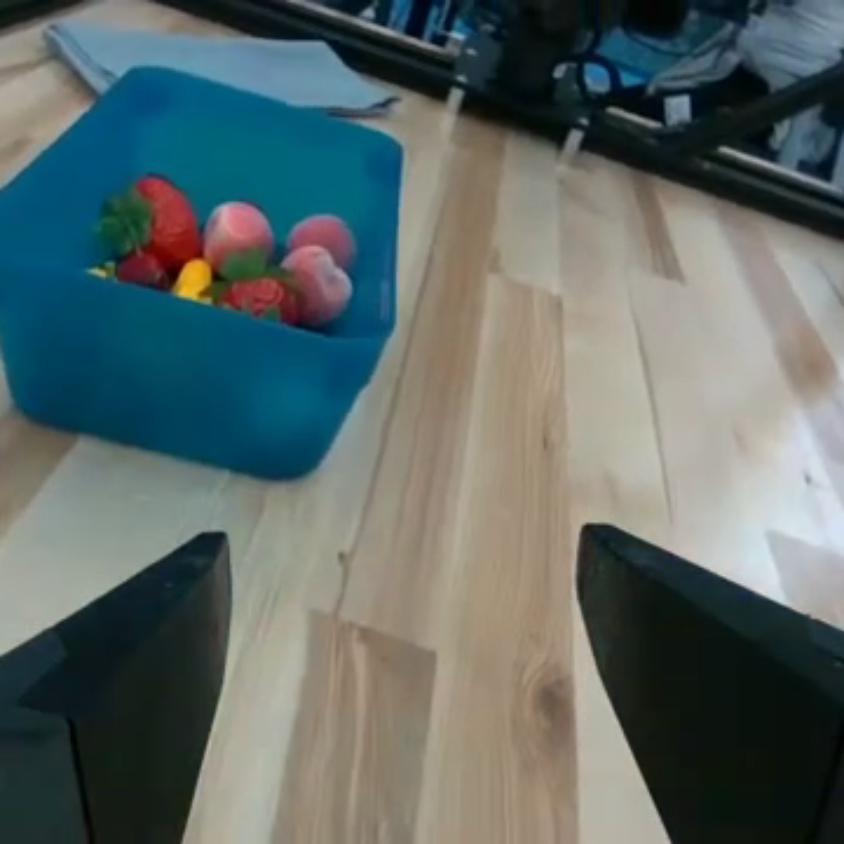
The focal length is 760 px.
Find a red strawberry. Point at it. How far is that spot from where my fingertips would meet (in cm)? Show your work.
Where the fingertips would meet: at (401, 561), depth ≈ 11.0 cm
Red strawberry: at (263, 296), depth ≈ 29.0 cm
Ahead = object depth - fingertip depth = 29.0 - 11.0 = 18.0 cm
Right of the fingertips ≈ -3.6 cm
Down from the fingertips ≈ -7.0 cm
Straight-line distance = √(ahead² + right² + down²) = √(18.0² + (-3.6)² + (-7.0)²) = 19.6 cm
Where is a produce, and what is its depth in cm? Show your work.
Location: (320, 282)
Opposite edges: (307, 247), (332, 320)
Apparent span = √((332 - 307)² + (320 - 247)²) = 77 px
Physical span ≈ 3.3 cm
Distance = focal length · physical span / apparent span = 760 · 3.3 / 77 = 32.6 cm
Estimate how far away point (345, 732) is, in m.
0.202
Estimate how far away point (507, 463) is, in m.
0.305
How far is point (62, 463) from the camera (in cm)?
24.5
